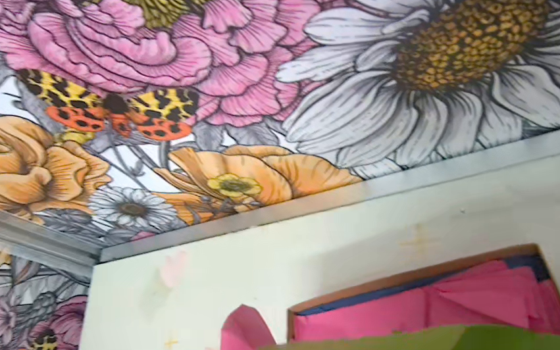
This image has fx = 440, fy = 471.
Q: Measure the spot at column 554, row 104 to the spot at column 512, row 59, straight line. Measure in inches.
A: 2.9
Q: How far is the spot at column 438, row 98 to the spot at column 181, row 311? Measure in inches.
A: 15.1
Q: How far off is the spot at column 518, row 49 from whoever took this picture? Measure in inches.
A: 13.1
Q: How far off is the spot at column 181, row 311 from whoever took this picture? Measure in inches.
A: 21.9
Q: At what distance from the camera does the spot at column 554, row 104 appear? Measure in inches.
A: 15.1
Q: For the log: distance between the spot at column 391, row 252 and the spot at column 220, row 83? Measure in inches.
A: 8.7
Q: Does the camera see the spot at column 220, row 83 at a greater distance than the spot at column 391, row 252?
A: no
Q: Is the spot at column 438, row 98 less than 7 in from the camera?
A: no
